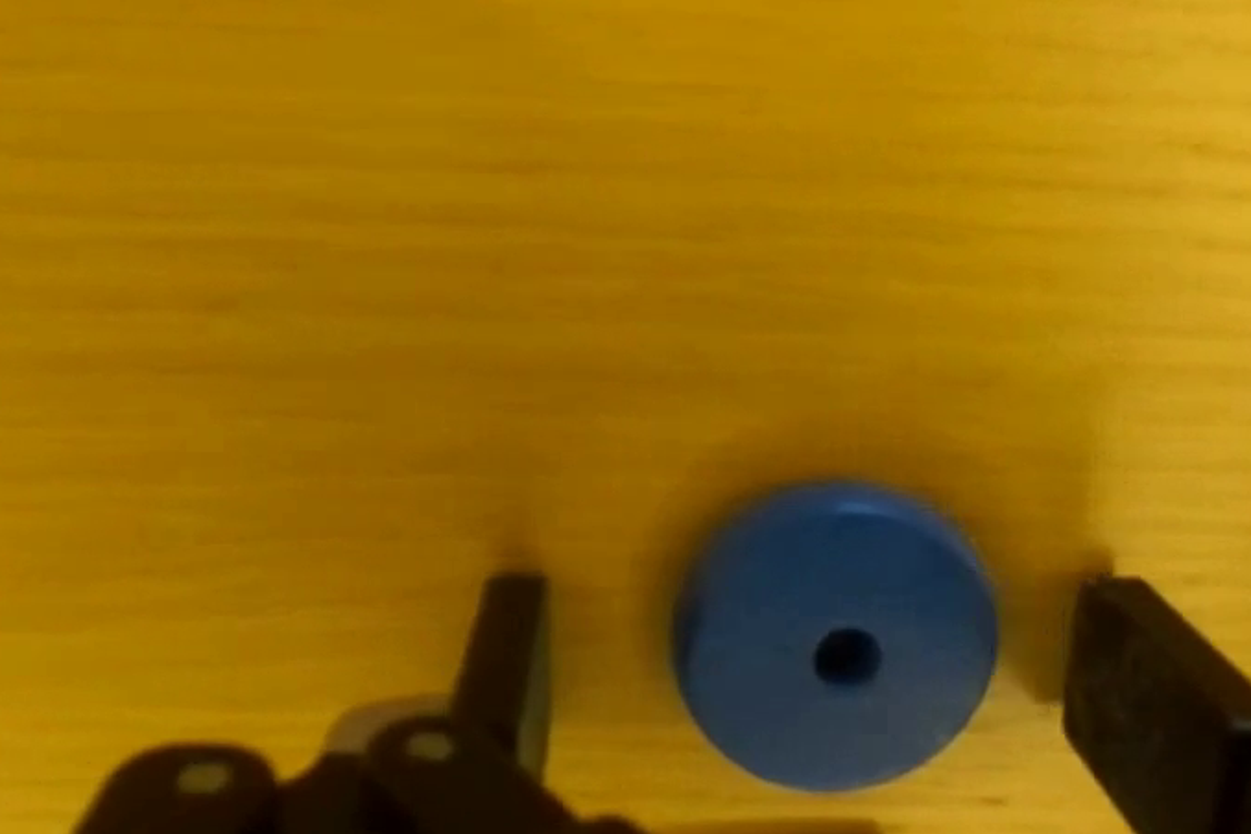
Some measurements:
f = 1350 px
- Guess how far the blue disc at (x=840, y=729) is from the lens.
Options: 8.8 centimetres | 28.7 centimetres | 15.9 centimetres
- 15.9 centimetres
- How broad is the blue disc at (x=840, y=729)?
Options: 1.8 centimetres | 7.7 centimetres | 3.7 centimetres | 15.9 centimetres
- 3.7 centimetres
